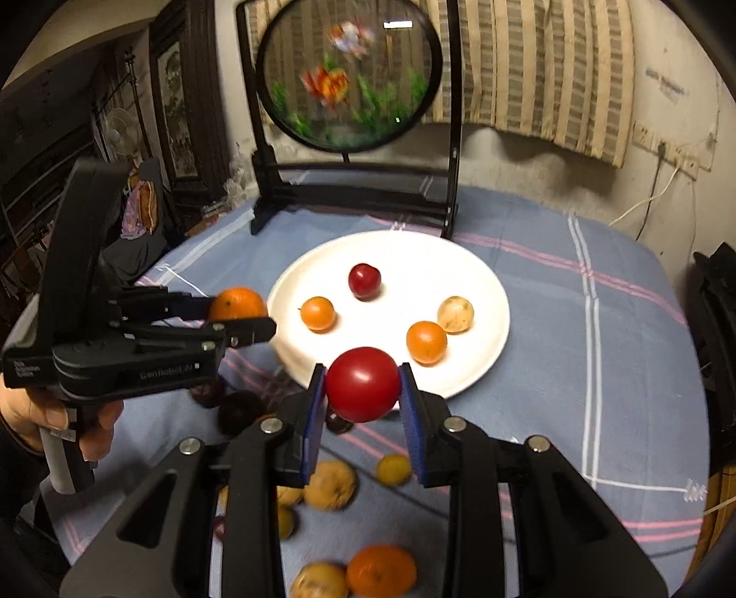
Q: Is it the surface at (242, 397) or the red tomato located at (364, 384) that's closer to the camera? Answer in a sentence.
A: Checking the surface at (242, 397) against the red tomato located at (364, 384), the one with less depth is the red tomato located at (364, 384).
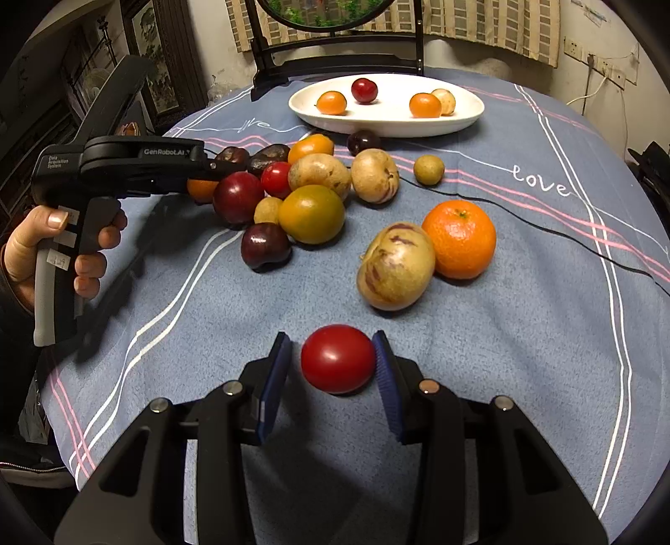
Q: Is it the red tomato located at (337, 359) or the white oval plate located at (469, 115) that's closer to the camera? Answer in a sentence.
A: Checking the red tomato located at (337, 359) against the white oval plate located at (469, 115), the one with less depth is the red tomato.
